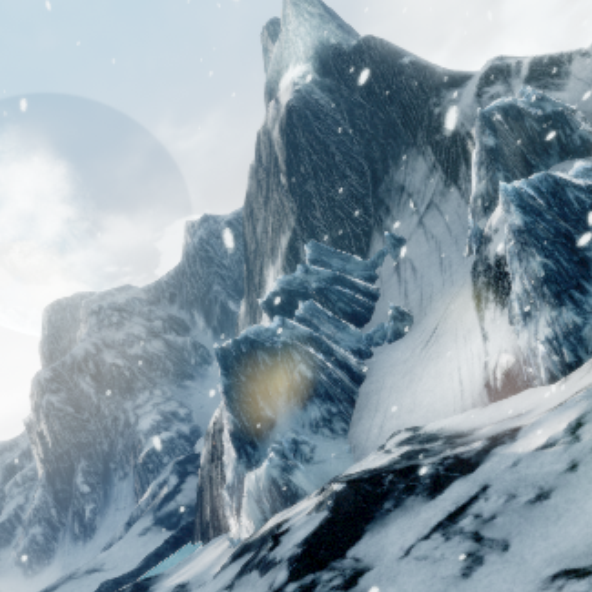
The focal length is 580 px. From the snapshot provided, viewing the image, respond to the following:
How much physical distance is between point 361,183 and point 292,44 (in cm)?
2016

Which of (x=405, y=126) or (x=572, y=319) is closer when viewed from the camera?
(x=572, y=319)

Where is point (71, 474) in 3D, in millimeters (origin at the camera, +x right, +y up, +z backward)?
(-24191, -19774, -64831)

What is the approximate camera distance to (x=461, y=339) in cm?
2119

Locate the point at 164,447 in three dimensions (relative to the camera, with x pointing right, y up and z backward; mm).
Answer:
(-12075, -14300, -54714)

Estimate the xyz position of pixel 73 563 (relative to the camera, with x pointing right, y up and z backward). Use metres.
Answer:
(-21.88, -26.66, -57.38)

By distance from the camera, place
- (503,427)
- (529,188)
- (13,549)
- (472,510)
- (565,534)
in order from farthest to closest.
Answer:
1. (13,549)
2. (529,188)
3. (503,427)
4. (472,510)
5. (565,534)

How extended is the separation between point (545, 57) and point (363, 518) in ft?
105

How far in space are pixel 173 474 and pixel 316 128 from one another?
28.7m

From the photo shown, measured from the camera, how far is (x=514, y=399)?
1602 cm

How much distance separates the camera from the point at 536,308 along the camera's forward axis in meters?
17.2

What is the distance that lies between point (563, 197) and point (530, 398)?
25.6 ft

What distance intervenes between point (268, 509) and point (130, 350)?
55544mm

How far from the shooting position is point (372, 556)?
31.0 feet

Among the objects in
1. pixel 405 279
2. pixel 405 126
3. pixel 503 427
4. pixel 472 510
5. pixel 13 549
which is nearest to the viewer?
pixel 472 510

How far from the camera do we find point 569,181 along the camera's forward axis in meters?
19.7

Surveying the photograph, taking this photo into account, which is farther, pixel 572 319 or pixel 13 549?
pixel 13 549

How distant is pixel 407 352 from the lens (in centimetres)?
2447

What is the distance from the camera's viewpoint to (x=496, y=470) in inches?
398

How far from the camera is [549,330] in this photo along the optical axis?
633 inches

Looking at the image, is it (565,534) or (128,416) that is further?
(128,416)

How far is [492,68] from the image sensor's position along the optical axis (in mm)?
36743

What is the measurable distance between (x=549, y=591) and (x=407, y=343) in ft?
65.2
